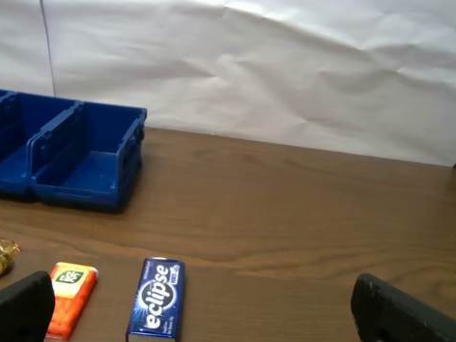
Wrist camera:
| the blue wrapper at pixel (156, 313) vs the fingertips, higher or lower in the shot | lower |
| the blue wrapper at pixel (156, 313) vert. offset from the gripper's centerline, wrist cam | 0.135 meters down |
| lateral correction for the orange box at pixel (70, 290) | 0.040 meters to the left |
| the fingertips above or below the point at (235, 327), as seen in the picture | above |
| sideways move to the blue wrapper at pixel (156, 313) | 0.040 meters to the left |
